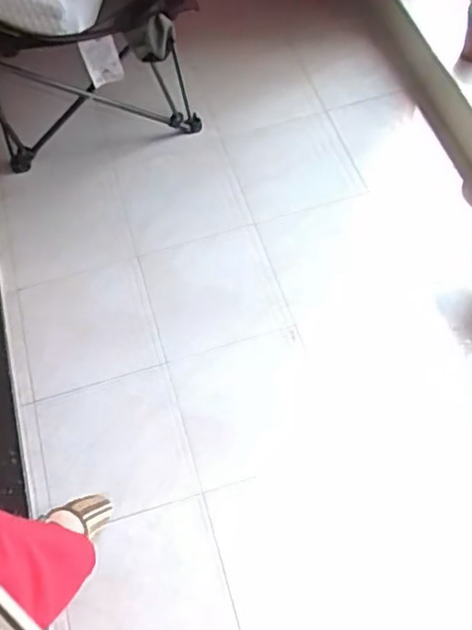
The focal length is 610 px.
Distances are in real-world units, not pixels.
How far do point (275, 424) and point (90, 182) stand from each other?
0.831m

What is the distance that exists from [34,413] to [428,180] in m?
1.142

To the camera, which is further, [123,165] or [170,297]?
[123,165]

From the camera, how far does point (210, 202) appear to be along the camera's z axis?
1.592 meters

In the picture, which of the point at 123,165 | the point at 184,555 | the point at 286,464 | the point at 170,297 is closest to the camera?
the point at 184,555

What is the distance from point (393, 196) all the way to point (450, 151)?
178mm

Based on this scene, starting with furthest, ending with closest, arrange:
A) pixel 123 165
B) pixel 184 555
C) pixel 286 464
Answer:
pixel 123 165 > pixel 286 464 > pixel 184 555

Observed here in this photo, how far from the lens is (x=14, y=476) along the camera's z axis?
1224mm

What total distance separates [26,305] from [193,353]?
1.430 feet

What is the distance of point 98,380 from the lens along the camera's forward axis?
1338 mm

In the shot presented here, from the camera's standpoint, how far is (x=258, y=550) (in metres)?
1.176

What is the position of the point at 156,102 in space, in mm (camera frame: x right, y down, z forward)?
(-205, -548, 1596)

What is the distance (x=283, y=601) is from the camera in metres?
1.135

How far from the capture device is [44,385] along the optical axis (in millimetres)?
1338

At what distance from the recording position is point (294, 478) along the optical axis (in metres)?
1.260

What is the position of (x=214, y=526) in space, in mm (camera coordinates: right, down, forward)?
(-41, 413, 1184)

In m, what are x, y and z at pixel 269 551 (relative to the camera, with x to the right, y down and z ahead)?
(0.064, 0.459, 1.179)

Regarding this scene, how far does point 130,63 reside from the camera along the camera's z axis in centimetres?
149.8

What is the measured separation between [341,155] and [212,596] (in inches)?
43.64

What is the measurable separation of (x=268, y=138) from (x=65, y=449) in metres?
0.992

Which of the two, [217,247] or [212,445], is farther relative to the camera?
[217,247]

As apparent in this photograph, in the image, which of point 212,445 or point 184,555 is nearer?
point 184,555

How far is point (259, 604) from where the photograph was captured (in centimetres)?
112.5
